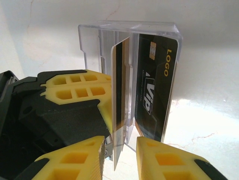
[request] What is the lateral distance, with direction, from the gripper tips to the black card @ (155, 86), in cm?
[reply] 2 cm right to line up with the black card @ (155, 86).
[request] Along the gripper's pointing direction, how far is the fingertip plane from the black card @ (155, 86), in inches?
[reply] Estimated 1 in.
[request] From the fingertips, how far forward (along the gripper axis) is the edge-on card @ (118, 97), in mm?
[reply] 24 mm.
